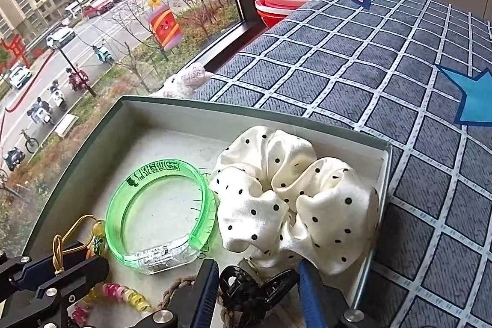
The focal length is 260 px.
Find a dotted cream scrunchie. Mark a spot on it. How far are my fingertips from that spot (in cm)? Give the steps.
Where the fingertips would meet: at (258, 273), depth ≈ 12.9 cm
Dotted cream scrunchie: at (290, 205), depth ≈ 11.7 cm
Ahead = object depth − fingertip depth = 11.7 − 12.9 = -1.2 cm
Right of the fingertips ≈ 1.4 cm
Down from the fingertips ≈ -3.5 cm
Straight-line distance = √(ahead² + right² + down²) = √((-1.2)² + 1.4² + (-3.5)²) = 4.0 cm
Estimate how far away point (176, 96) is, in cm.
72.1
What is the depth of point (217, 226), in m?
0.154
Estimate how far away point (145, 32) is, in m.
0.680
